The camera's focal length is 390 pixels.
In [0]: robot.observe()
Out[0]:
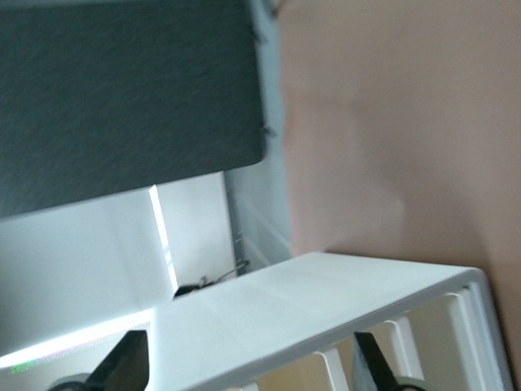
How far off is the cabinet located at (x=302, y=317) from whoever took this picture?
about 332mm

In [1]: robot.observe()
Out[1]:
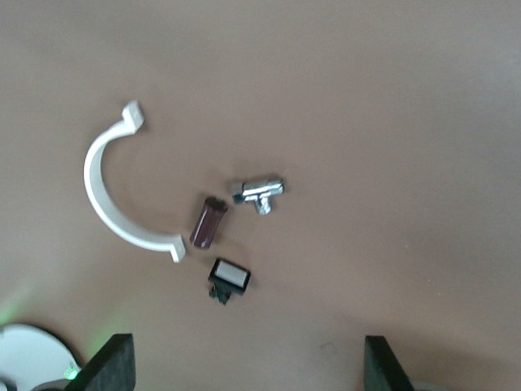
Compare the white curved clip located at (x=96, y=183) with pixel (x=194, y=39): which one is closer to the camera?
pixel (x=194, y=39)

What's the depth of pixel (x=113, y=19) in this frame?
about 405mm

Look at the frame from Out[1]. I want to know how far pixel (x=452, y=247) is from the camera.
about 450mm

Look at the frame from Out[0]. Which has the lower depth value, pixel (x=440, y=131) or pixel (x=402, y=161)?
pixel (x=440, y=131)

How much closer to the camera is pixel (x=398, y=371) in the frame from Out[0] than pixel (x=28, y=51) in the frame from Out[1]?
109mm

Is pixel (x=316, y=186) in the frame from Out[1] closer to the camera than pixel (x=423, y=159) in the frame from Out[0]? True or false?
false

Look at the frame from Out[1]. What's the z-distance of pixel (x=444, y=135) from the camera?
about 396mm

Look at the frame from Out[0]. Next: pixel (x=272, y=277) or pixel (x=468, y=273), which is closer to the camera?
pixel (x=468, y=273)

